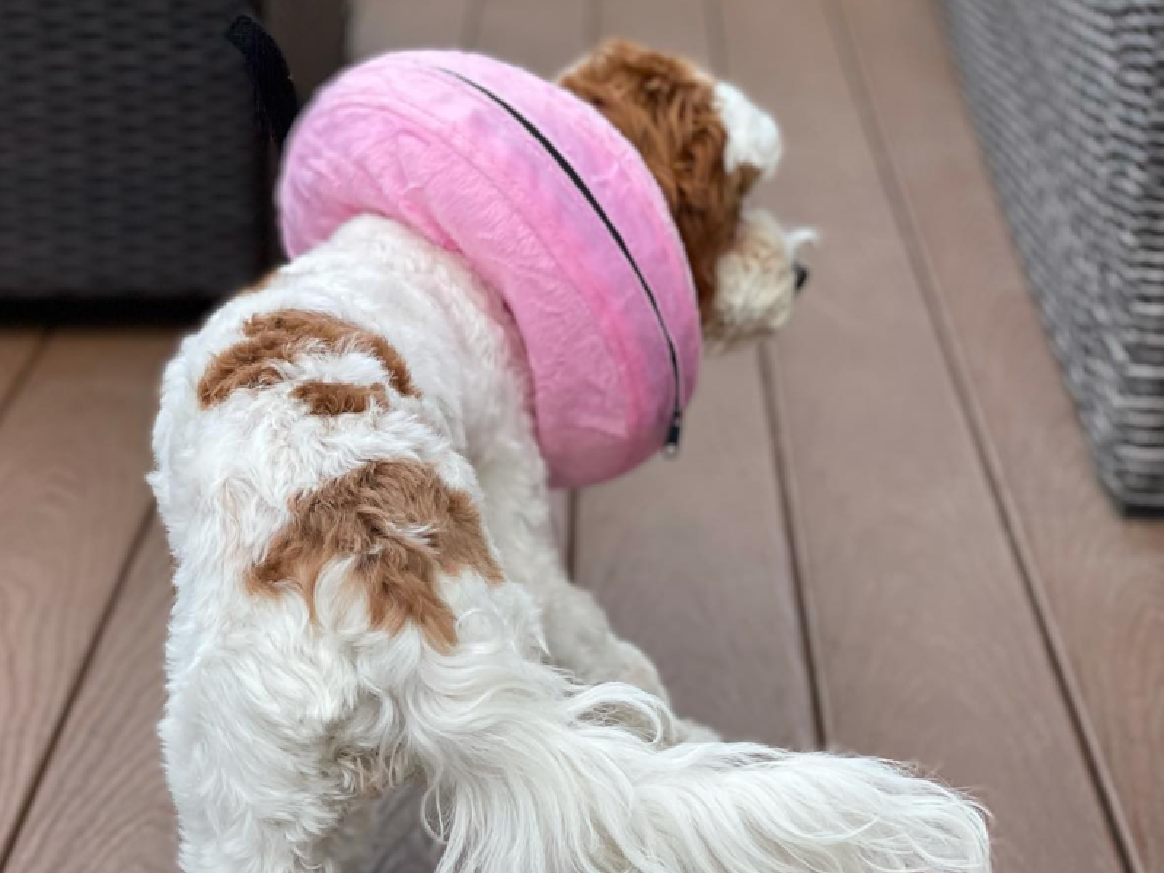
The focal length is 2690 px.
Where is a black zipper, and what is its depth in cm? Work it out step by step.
Position in the image: (614, 235)
Edges: (442, 66), (678, 448)
Size in pixels = √((678 - 442)² + (448 - 66)²) = 449 px
Actual size ≈ 21.7 cm
Depth = focal length · actual size / size in pixels = 2690 · 21.7 / 449 = 130.0 cm
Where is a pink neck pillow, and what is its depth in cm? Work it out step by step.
Position in the image: (517, 235)
Edges: (354, 66), (683, 404)
Size in pixels = √((683 - 354)² + (404 - 66)²) = 472 px
Actual size ≈ 21.6 cm
Depth = focal length · actual size / size in pixels = 2690 · 21.6 / 472 = 123.1 cm
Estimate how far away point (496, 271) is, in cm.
122.8
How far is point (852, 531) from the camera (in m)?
1.682
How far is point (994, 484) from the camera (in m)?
1.728
